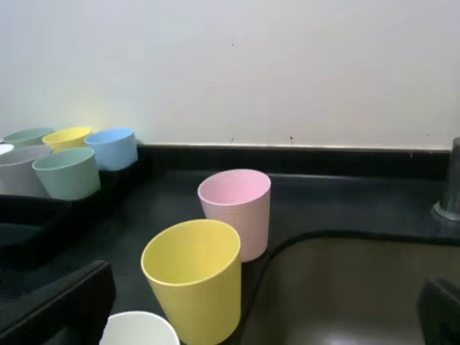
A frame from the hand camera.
**Question:** From the camera's spot, on which side of the pale pink cup at column 234, row 191 should I tell someone to look for the white cup at column 134, row 327, left or right?
**Answer:** left

**Question:** If the arm jogs its gripper a bit to the right in the camera image, does that move it toward or away from the faucet at column 455, row 207?
**Answer:** toward

**Question:** When pixel columns are numbered from the left, which object has the smaller column index, the white cup at column 134, row 327 or the pale pink cup at column 234, row 191?
**Answer:** the white cup

**Question:** Using top-left origin pixel coordinates, which of the white cup at column 134, row 327 or the yellow cup at column 192, row 264 has the minimum vertical coordinate?
**Answer:** the yellow cup

**Question:** Where would you grab the faucet at column 455, row 207, its left or right side, to pull it in toward the middle of the image?
**Answer:** left

